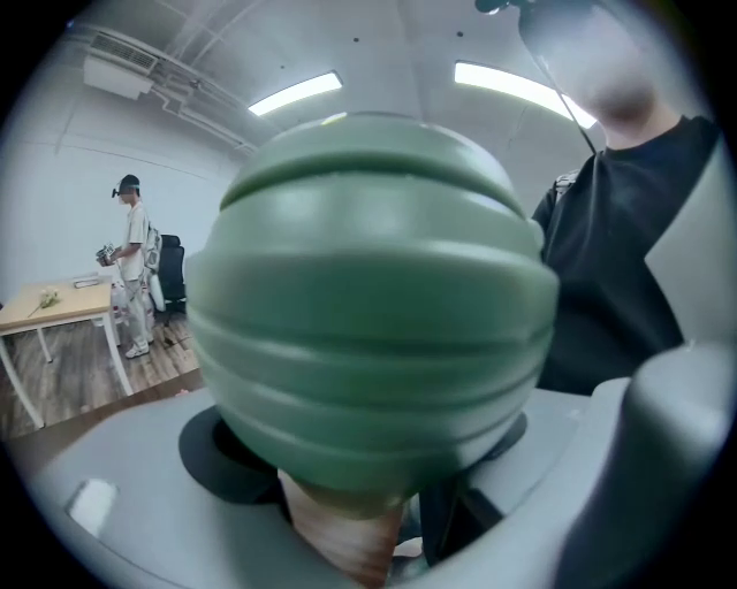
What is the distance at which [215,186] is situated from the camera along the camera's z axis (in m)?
2.100
